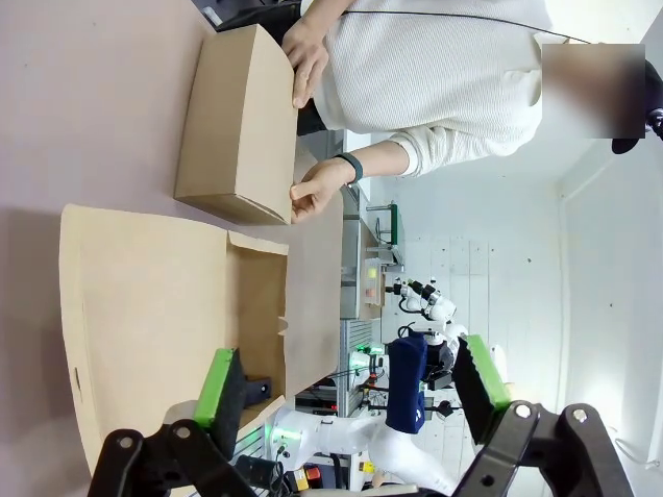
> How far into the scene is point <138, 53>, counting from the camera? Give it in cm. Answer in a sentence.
Point <138, 53> sits about 34.3 centimetres away.
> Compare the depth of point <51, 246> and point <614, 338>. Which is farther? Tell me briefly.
Point <614, 338>.
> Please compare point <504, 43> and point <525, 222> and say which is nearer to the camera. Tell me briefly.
Point <504, 43>, it seems.
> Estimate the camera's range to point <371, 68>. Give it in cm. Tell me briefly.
Close to 69.9 centimetres.
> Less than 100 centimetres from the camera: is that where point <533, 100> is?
Yes.
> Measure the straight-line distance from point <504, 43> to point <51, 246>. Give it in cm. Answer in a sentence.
The distance is about 78.3 centimetres.
